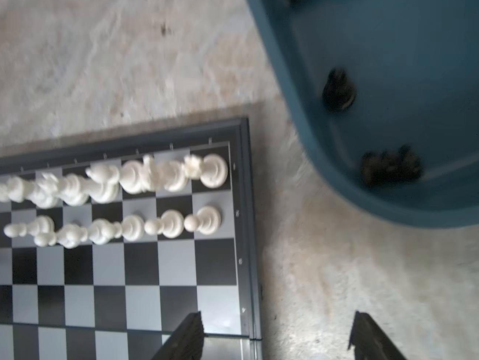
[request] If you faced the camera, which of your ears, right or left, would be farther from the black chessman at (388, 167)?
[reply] Right.
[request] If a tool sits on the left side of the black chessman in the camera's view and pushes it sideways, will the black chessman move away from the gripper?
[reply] Yes.
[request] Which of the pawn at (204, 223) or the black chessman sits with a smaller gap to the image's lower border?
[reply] The pawn.
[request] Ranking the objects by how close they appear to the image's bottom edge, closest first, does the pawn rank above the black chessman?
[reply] Yes.
